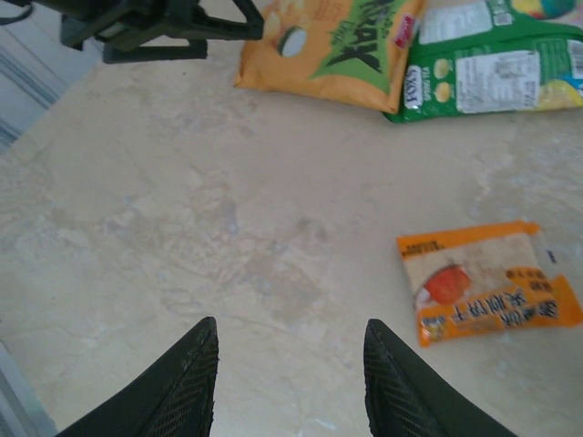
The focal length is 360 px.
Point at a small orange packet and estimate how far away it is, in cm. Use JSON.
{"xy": [478, 279], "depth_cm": 23.8}
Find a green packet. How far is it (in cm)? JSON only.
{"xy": [490, 55], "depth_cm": 29.7}
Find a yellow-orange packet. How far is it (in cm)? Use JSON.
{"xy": [341, 50], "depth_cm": 33.1}
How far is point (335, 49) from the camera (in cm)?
33.4
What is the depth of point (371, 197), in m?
0.300
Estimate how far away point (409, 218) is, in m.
0.283
